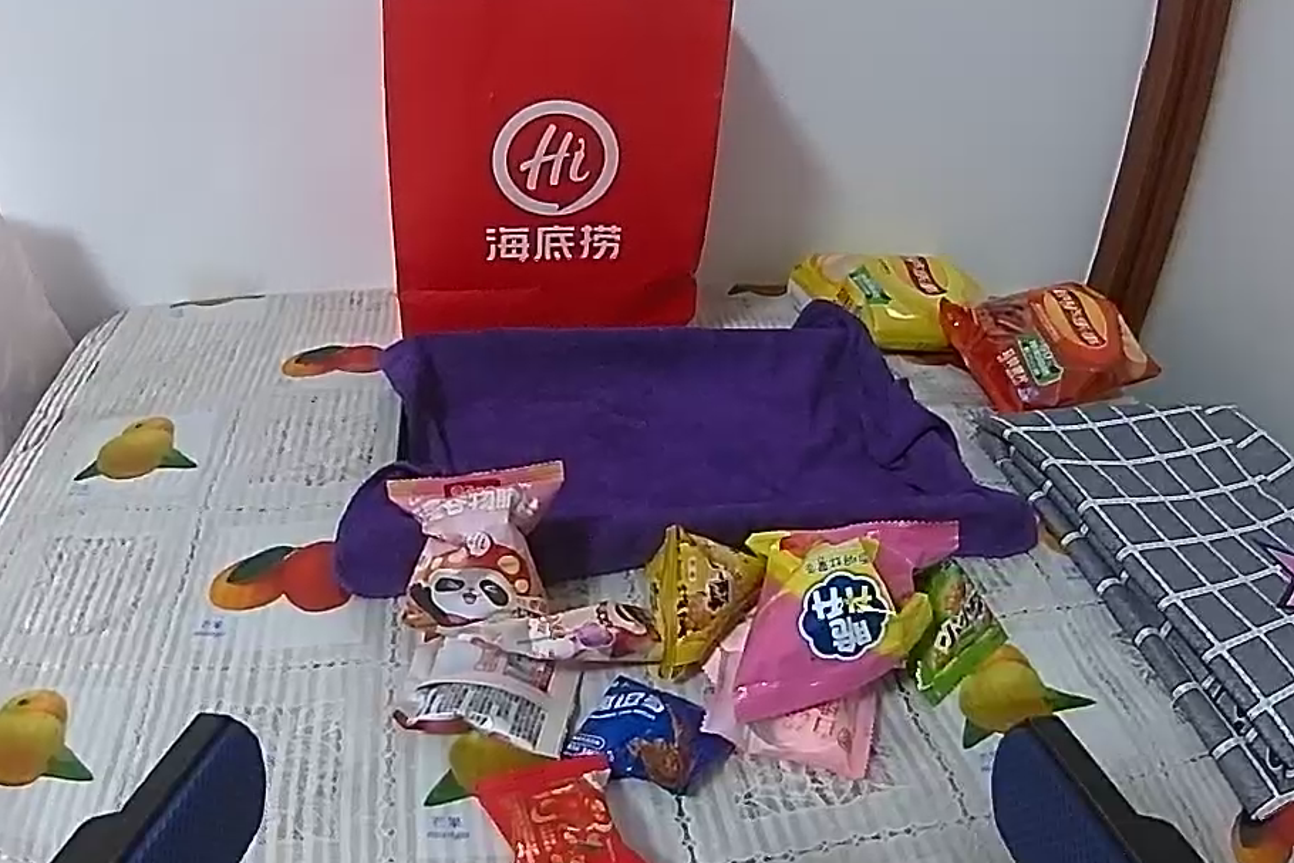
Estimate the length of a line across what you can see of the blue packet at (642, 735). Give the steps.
True size: about 5.8 cm
Edge pixels: (591, 710), (711, 770)
Size in the image = sqrt((711 - 591)^2 + (770 - 710)^2) = 134 px
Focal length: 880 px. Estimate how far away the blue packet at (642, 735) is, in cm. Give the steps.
Distance = focal length * true size / size in the image = 880 * 5.8 / 134 = 38.1 cm
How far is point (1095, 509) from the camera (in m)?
0.482
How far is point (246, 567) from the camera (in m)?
0.445
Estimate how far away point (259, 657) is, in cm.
39.6
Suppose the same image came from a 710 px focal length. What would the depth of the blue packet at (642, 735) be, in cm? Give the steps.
Distance = focal length * true size / size in the image = 710 * 5.8 / 134 = 30.7 cm
